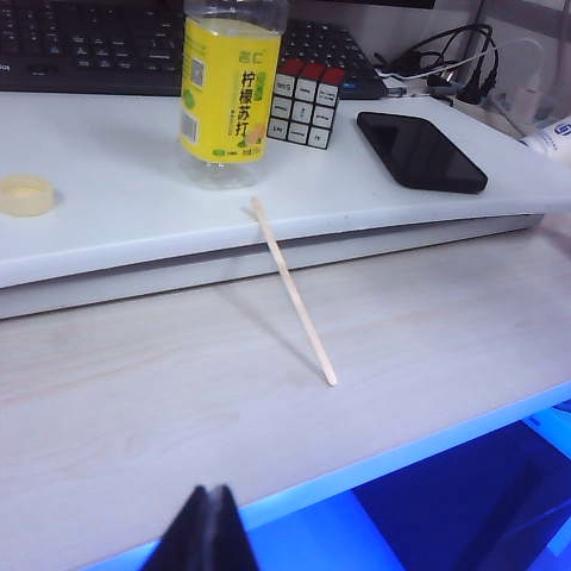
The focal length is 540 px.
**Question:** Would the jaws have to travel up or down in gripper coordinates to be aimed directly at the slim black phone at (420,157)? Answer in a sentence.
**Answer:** In the tool frame, pointing straight at the slim black phone at (420,157) requires the gripper to move down.

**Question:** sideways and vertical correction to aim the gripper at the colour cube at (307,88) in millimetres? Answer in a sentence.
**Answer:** The end effector points straight at the colour cube at (307,88) after shifting 39 mm to the right and 4 mm up.

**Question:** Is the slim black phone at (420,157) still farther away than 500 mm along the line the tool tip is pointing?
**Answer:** No.

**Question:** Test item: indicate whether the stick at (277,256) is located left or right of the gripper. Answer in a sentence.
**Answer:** Relative to the end effector, the stick at (277,256) falls on the right.

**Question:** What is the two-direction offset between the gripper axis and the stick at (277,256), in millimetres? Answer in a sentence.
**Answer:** The sideways and vertical offset from the gripper's axis to the stick at (277,256) is 13 mm to the right and 80 mm down.

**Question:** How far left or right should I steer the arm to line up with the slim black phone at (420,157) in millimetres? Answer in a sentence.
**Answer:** The lateral offset of the slim black phone at (420,157) from the gripper fingertips is 139 mm to the right.

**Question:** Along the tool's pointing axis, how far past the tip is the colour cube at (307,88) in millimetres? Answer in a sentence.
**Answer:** Only counting the approach direction, the colour cube at (307,88) is forward of the fingertip plane by 421 mm.

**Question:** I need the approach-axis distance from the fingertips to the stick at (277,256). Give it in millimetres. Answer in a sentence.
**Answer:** The forward offset of the stick at (277,256) from the gripper's fingertips along the gripper's pointing direction is 267 mm.

